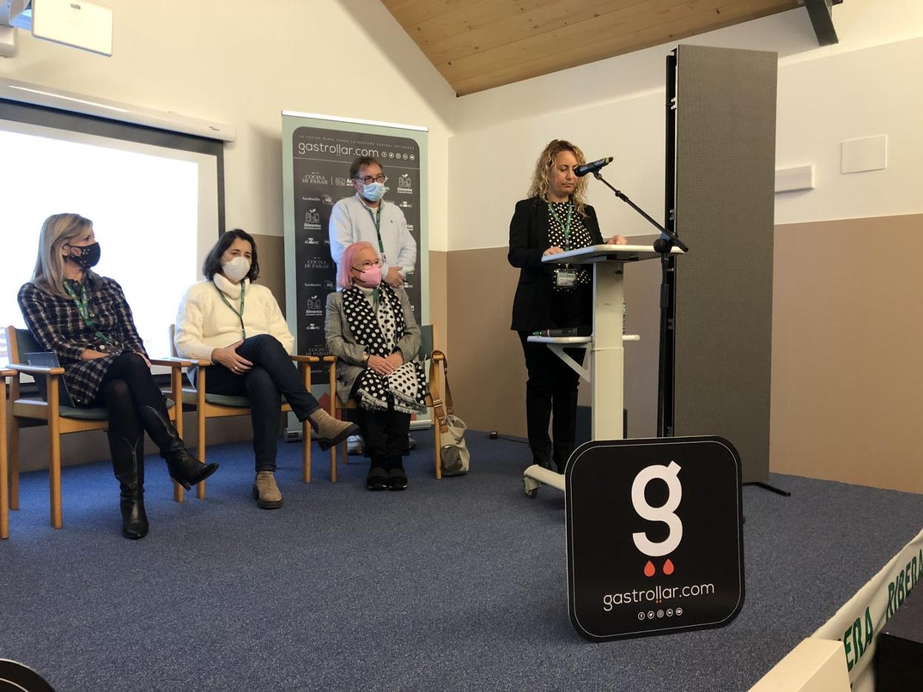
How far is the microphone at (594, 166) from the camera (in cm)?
213.1
